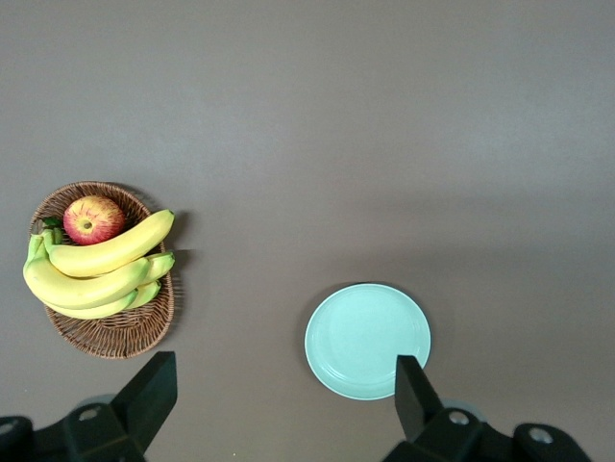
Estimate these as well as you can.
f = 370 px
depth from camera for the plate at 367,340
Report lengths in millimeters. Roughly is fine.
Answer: 608
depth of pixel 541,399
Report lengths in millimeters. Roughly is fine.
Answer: 629
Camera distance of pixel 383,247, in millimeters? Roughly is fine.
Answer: 587
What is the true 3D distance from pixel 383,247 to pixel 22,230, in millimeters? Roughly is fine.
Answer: 572
